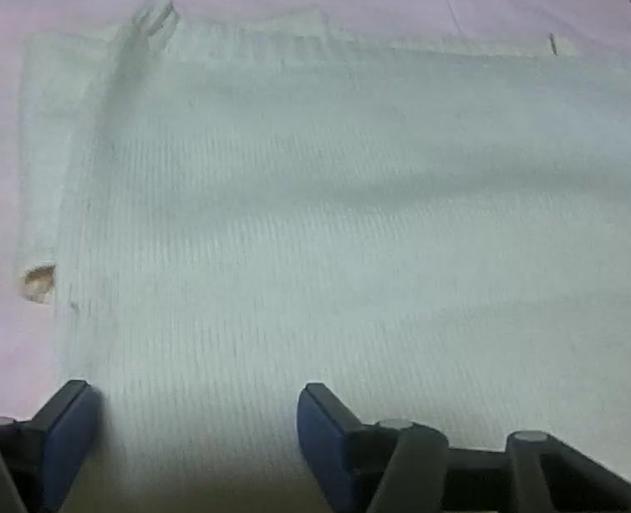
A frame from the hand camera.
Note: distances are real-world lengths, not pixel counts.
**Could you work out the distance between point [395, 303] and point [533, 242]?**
Around 6.8 cm.

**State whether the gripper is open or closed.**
The gripper is open.

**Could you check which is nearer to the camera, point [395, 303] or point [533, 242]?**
Point [395, 303].

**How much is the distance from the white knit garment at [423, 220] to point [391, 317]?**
Around 4.5 cm.

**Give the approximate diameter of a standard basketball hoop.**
About 18 inches (46 cm).

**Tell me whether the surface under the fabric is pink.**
Yes, the surface under the fabric is pink.

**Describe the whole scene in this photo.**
A pale, ribbed piece of fabric lies folded on a pink surface and fills most of the view. Two dark gripper fingers reach in from the bottom edge, and a small brownish spot shows at the left edge of the fabric.

